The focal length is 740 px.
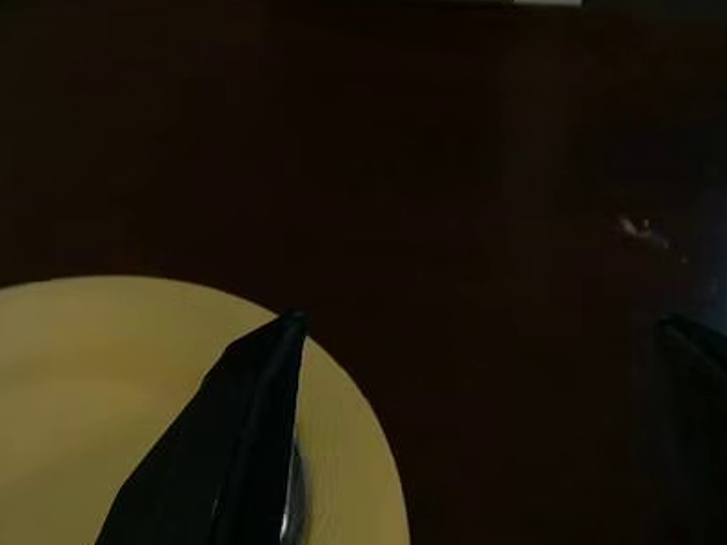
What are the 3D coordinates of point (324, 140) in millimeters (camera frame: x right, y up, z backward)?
(-19, 66, -361)

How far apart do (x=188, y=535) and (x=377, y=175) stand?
0.891ft

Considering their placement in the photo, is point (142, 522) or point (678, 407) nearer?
point (142, 522)

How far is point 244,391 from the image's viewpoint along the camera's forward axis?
86 millimetres

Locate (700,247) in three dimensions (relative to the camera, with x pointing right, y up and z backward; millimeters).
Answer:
(131, 10, -275)

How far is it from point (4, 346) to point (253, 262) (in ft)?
0.299

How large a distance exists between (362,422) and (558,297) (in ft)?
0.301

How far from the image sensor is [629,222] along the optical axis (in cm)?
28.9

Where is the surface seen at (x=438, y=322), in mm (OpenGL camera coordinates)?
(26, -17, -251)

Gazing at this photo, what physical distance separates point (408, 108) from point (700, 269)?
0.175 m

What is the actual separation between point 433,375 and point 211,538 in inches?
6.58

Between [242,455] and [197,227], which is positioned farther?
[197,227]

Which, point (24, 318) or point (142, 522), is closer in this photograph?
point (142, 522)

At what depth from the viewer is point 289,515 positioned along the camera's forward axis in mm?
186

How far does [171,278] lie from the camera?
0.940 feet

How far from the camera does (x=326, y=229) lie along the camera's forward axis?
301mm

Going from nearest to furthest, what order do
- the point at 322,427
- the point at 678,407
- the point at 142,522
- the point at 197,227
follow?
the point at 142,522, the point at 678,407, the point at 322,427, the point at 197,227

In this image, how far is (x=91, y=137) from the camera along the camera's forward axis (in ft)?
1.258

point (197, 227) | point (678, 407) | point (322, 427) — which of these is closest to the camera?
point (678, 407)

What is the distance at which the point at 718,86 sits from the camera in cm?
37.0

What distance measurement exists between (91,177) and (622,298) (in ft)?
0.813

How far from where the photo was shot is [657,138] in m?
0.338

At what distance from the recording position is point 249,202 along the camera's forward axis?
12.79 inches
